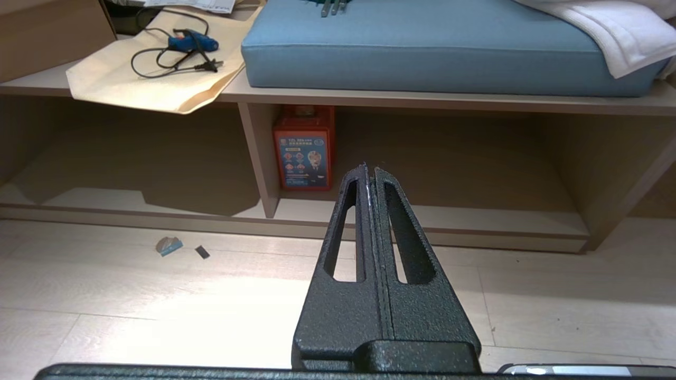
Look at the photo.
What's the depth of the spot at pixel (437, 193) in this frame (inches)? About 36.7 inches.
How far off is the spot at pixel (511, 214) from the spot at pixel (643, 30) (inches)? About 18.0 inches.
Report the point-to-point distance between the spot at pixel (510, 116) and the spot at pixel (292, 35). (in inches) About 33.8 inches.
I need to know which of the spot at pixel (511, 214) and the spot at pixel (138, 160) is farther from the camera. The spot at pixel (138, 160).
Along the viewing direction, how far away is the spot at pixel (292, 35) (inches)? About 23.5 inches.
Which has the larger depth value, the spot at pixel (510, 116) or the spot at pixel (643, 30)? The spot at pixel (510, 116).
